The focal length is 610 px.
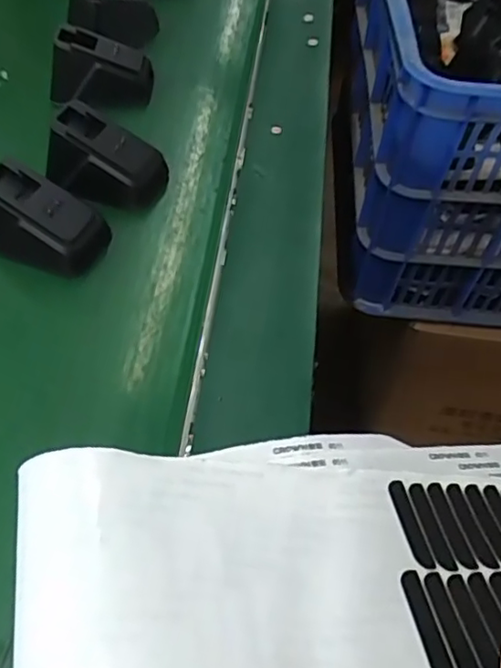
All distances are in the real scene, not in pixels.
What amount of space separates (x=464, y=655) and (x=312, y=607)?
52mm

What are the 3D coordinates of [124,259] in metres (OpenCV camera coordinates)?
(-0.071, -0.042, 0.338)

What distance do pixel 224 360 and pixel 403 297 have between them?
17.70 inches

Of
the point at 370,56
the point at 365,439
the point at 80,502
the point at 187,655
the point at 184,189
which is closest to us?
the point at 187,655

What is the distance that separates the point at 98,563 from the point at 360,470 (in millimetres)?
117

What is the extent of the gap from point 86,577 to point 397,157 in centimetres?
47.6

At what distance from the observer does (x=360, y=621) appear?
0.704ft

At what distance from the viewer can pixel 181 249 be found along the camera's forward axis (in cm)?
33.8

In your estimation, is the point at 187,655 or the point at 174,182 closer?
the point at 187,655

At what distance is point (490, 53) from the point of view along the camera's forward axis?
641 mm

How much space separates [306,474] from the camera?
0.254 m

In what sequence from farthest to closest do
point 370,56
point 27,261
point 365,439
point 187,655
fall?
point 370,56
point 27,261
point 365,439
point 187,655

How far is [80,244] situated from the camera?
321mm

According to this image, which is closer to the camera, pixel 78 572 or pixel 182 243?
pixel 78 572

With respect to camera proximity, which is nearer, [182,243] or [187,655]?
[187,655]

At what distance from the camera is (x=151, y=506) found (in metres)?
0.217

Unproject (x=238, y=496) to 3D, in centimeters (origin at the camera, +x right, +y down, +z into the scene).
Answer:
(-0.5, 6.2, 23.5)

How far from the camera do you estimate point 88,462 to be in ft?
0.738

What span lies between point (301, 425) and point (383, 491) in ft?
0.141

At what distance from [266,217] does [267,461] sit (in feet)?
0.492

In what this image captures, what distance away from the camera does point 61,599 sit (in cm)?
19.5

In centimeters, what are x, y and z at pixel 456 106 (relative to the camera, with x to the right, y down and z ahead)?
(16.3, -18.1, 49.2)

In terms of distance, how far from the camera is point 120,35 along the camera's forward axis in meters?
0.441
